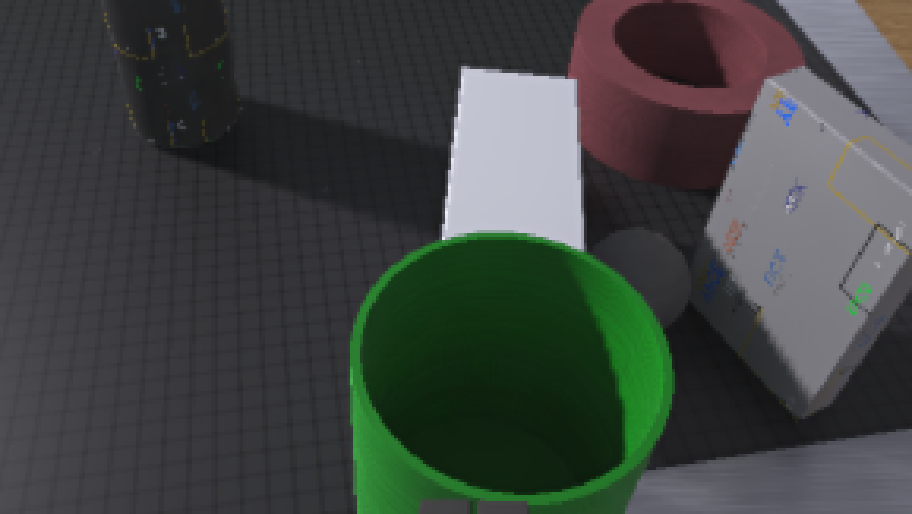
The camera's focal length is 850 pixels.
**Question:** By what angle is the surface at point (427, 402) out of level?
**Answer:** Approximately 90 deg.

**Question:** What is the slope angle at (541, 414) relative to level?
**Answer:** Approximately 90 deg.

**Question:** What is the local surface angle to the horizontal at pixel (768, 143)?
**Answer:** Approximately 90 deg.

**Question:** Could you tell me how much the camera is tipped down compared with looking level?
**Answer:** Approximately 49 deg.

